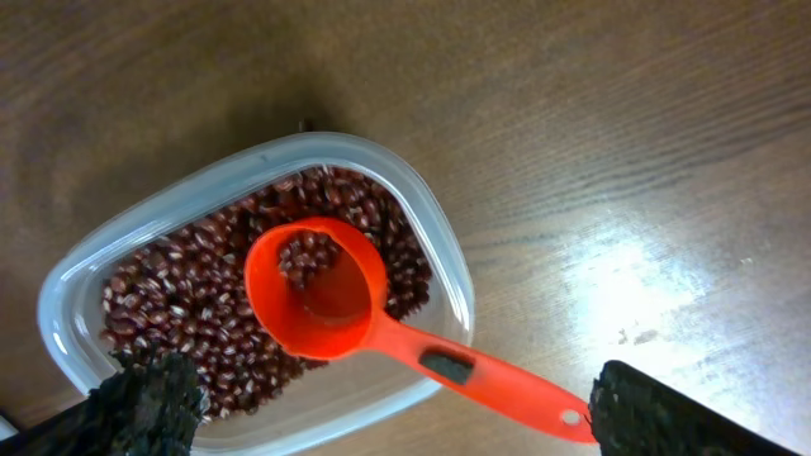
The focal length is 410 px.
If we only count the gripper's forward direction, how far is the scoop from the fingertips? In centimetres, please. -> 7.8 centimeters
Is the target, the scoop, left or right of where the fingers are? -> left
